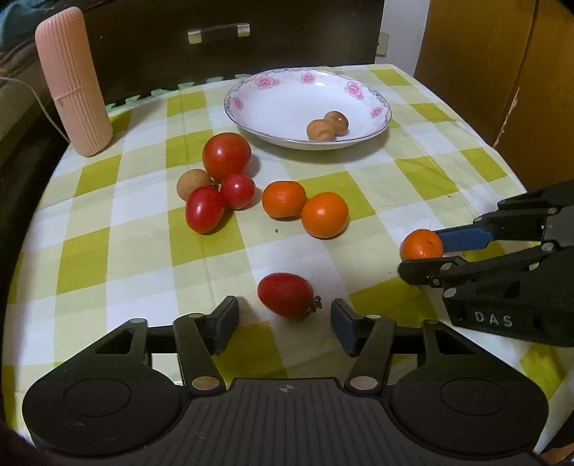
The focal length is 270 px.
From where the picture was taken, the longan located at (194, 183) is about 20.3 cm away.
The white flowered plate located at (287, 108) appears at a camera distance of 29.6 cm.
The estimated depth of the small oval red tomato located at (285, 294) from the camera is 14.6 cm.
Looking at the big tomato located at (226, 156) and point (274, 14), the one further back is point (274, 14).
